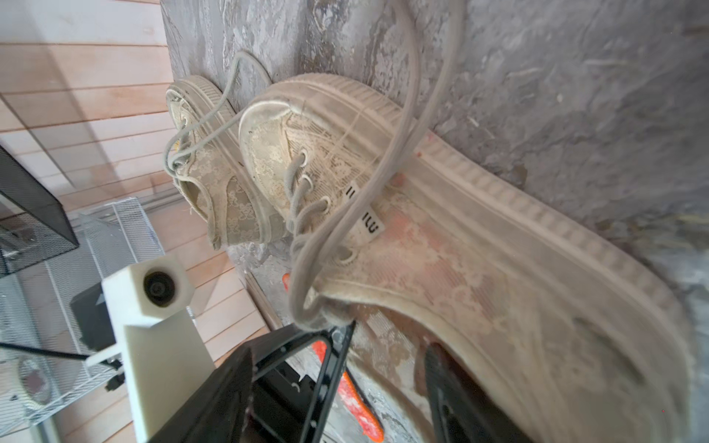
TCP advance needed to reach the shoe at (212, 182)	16.6 centimeters
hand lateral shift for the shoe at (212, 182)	left: 12.5 centimeters
